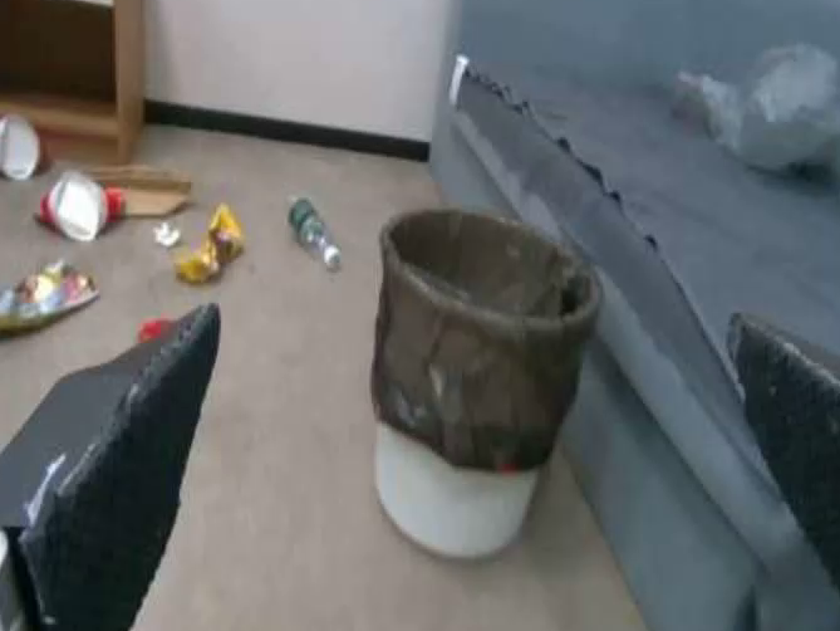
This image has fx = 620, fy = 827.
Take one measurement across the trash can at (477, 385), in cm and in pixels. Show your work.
True size: about 22.6 cm
Opposite edges: (370, 378), (576, 392)
Size in the image = sqrt((576 - 370)^2 + (392 - 378)^2) = 206 px
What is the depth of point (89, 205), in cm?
112.9
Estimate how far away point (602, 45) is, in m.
1.623
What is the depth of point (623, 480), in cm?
76.3
